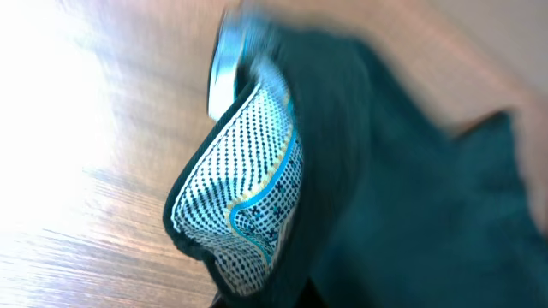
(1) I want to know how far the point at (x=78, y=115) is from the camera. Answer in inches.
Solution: 8.6 inches
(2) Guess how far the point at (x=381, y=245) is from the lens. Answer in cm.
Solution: 31.5 centimetres
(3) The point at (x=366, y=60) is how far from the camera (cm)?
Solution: 32.2 centimetres
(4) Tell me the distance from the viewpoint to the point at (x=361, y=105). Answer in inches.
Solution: 11.9 inches
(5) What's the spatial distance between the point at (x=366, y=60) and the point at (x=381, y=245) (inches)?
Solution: 8.4 inches
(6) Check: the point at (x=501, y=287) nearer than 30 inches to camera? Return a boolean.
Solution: true
